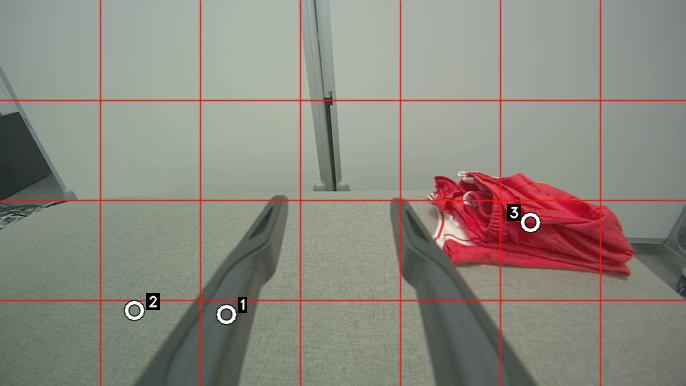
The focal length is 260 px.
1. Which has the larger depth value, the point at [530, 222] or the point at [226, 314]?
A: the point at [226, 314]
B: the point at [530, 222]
B
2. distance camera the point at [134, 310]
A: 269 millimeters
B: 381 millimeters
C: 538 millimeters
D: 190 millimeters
A
